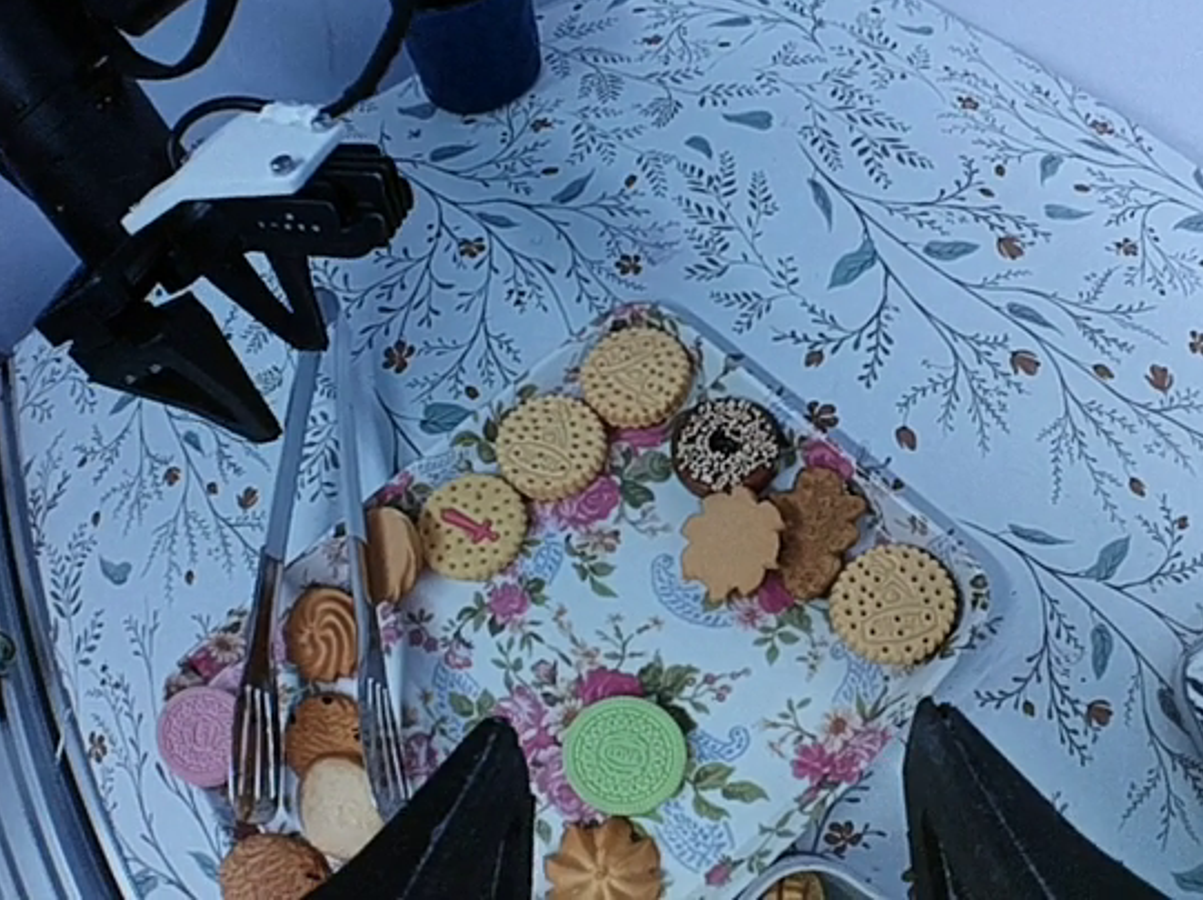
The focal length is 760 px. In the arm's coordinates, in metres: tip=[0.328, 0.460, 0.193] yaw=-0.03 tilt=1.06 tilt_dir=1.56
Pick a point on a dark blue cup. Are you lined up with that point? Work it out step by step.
Dark blue cup: pixel (474, 50)
Going straight down, the gripper lands at: (738, 799)
Offset right in the image ≈ -0.142 m
Offset up in the image ≈ 0.392 m
Image right, in the arm's axes = (cos(yaw), sin(yaw)) = (cos(-0.03), sin(-0.03)) = (1.000, -0.030)
Image up, in the arm's axes = (-sin(yaw), cos(yaw)) = (0.030, 1.000)
Move = offset right × image right + offset up × image up = -0.142 × (1.000, -0.030) + 0.392 × (0.030, 1.000) = (-0.130, 0.396) m
Target = tip + move = (0.328, 0.460) + (-0.130, 0.396) = (0.198, 0.856) m
Length of the move = √((-0.130)² + 0.396²) = 0.417 m
Lined up (within 0.02 m)? 0.417 ≥ 0.02, so no
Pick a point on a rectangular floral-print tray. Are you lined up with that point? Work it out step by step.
Rectangular floral-print tray: pixel (594, 616)
Going straight down, the gripper lands at: (738, 799)
Offset right in the image ≈ -0.052 m
Offset up in the image ≈ 0.071 m
Image right, in the arm's axes = (cos(yaw), sin(yaw)) = (cos(-0.03), sin(-0.03)) = (1.000, -0.030)
Image up, in the arm's axes = (-sin(yaw), cos(yaw)) = (0.030, 1.000)
Move = offset right × image right + offset up × image up = -0.052 × (1.000, -0.030) + 0.071 × (0.030, 1.000) = (-0.050, 0.073) m
Target = tip + move = (0.328, 0.460) + (-0.050, 0.073) = (0.278, 0.533) m
Length of the move = √((-0.050)² + 0.073²) = 0.088 m
Lined up (within 0.02 m)? 0.088 ≥ 0.02, so no
